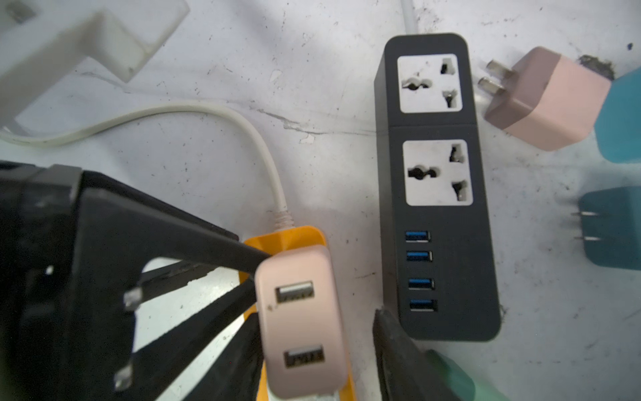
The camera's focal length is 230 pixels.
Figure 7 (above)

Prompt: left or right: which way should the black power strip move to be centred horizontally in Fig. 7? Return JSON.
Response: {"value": "left"}

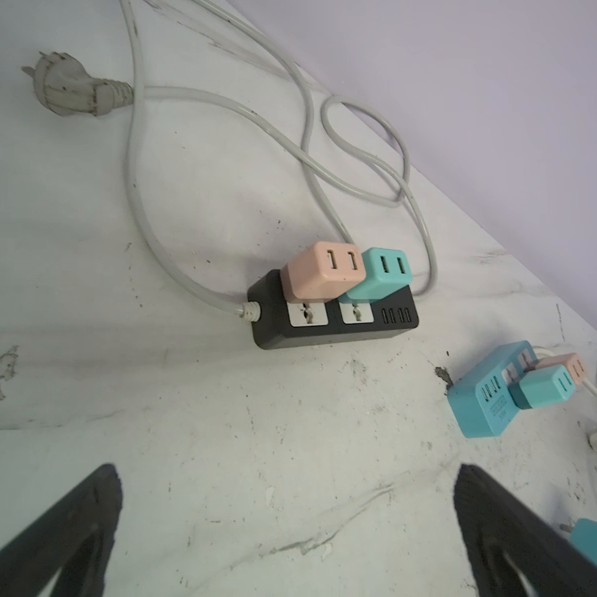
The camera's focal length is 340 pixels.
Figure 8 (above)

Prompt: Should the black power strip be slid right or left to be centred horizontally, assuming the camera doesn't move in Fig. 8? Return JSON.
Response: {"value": "left"}

